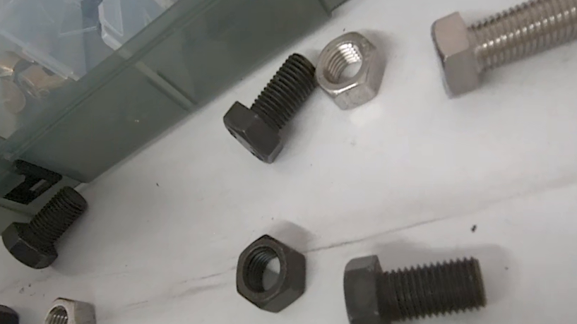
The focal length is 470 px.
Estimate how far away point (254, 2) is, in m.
0.18
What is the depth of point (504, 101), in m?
0.16
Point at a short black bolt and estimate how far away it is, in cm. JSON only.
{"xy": [444, 288], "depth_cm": 13.7}
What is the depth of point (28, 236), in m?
0.24
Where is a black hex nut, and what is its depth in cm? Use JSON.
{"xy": [270, 294], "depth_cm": 16.9}
